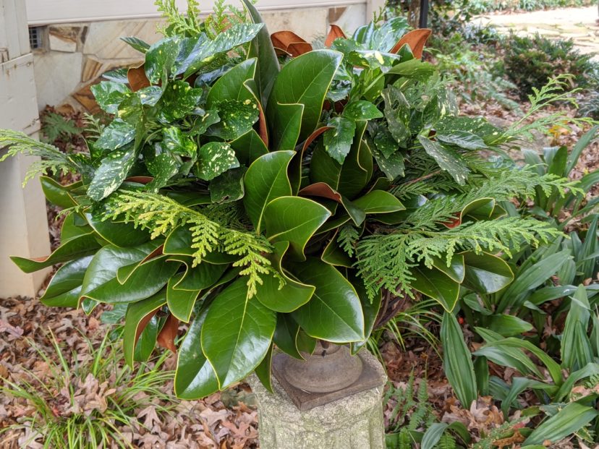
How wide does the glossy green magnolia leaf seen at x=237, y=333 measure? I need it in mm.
104 mm.
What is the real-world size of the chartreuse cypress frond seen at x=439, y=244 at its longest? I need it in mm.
304 mm.
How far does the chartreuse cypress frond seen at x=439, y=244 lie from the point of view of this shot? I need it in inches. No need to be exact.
52 in.
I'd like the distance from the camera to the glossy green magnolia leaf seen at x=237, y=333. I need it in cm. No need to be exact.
135 cm.
